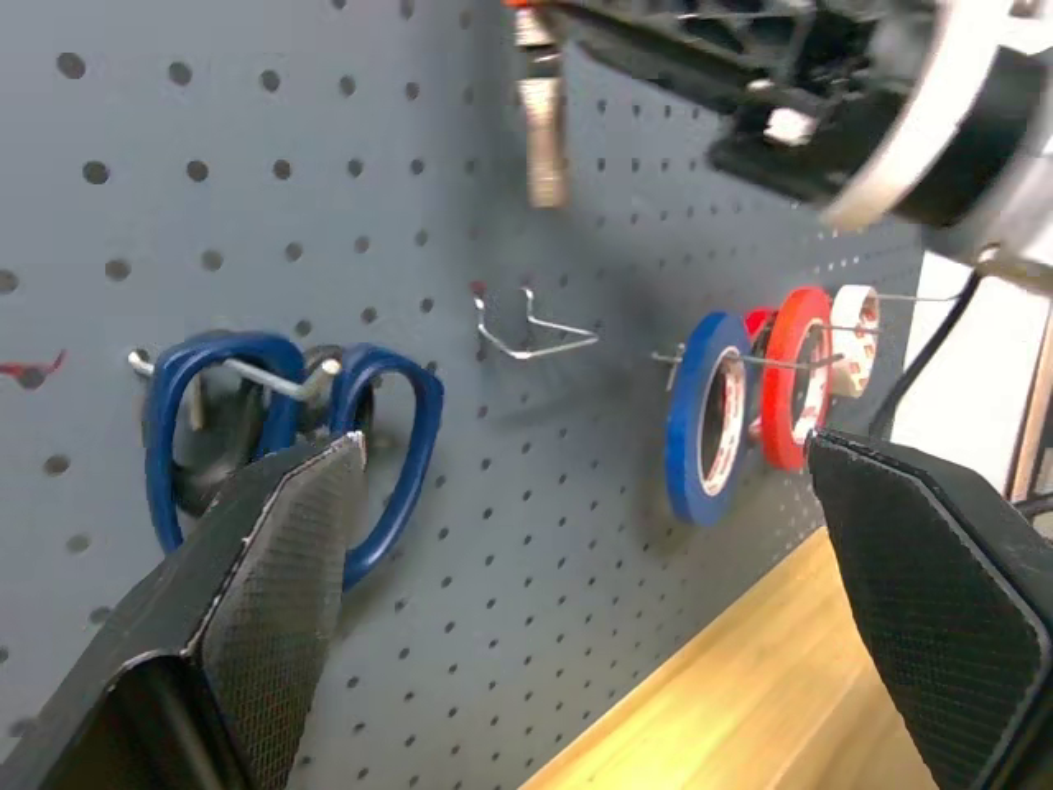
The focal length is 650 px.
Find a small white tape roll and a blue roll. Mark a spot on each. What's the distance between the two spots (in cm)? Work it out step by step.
Small white tape roll: pixel (858, 311), depth ~ 46.9 cm
Blue roll: pixel (700, 492), depth ~ 33.1 cm
Difference across the image ~ 19.0 cm
Depth difference = 46.9 - 33.1 = 13.8 cm
Straight-line distance = sqrt(difference across the image**2 + depth difference**2) = sqrt(19.0**2 + 13.8**2) = 23.5 cm
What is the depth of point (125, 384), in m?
0.175
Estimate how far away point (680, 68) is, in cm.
15.6
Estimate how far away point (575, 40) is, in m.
0.170
